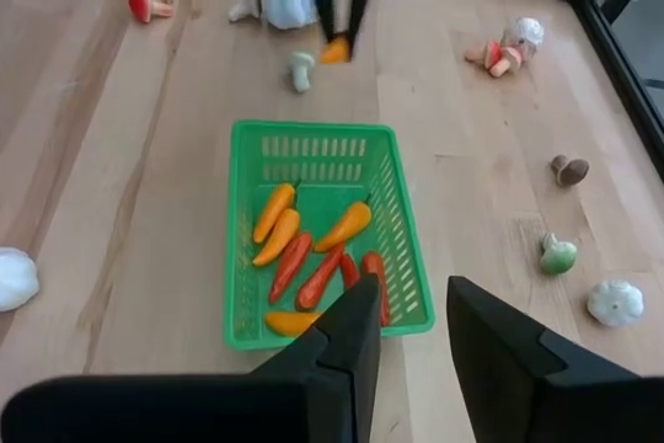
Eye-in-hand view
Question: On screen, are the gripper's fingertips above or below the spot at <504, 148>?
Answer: In the image, the gripper's fingertips are below the spot at <504, 148>.

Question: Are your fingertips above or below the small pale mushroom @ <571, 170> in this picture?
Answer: In the picture, the fingertips are below the small pale mushroom @ <571, 170>.

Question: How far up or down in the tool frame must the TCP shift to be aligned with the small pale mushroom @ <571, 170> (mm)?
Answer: Move the gripper 26 millimetres down.

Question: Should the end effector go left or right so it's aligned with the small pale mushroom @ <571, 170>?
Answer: Right, that's it.

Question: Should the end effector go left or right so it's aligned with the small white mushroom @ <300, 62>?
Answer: Left, that's it.

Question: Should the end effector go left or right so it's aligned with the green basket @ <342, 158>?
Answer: Left, that's it.

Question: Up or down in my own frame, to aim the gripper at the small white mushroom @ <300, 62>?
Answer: Move up.

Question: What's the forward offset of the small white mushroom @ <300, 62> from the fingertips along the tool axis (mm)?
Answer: About 308 millimetres, forward only.

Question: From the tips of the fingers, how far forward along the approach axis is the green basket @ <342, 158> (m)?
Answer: 0.205 metres more.

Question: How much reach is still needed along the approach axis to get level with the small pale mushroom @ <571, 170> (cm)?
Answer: 26.3 centimetres along the approach axis.

